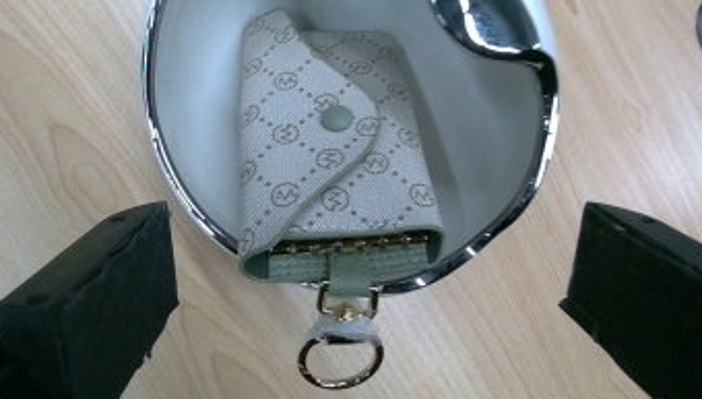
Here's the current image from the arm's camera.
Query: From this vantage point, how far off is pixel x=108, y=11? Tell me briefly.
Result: Depth: 196 mm.
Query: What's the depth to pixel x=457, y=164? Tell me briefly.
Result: It's roughly 164 mm from the lens.
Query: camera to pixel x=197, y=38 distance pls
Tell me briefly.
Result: Somewhere near 160 mm.
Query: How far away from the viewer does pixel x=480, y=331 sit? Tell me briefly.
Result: Around 252 mm.
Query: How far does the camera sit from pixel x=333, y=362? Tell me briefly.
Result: Looks like 227 mm.
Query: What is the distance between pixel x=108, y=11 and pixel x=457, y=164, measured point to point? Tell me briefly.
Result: That's roughly 167 mm.
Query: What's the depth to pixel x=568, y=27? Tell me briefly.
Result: Approximately 270 mm.
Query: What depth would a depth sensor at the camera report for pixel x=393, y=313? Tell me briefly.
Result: Looks like 237 mm.
